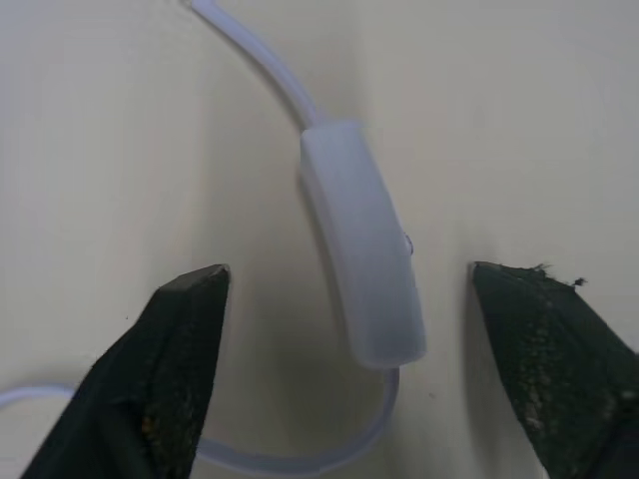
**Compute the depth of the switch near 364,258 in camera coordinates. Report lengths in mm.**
85 millimeters

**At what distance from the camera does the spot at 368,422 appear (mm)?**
102 millimeters

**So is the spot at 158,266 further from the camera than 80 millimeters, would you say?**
Yes

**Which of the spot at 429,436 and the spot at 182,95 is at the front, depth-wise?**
The spot at 429,436

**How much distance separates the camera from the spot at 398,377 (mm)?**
103 millimeters

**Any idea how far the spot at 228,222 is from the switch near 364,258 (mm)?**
52 millimeters

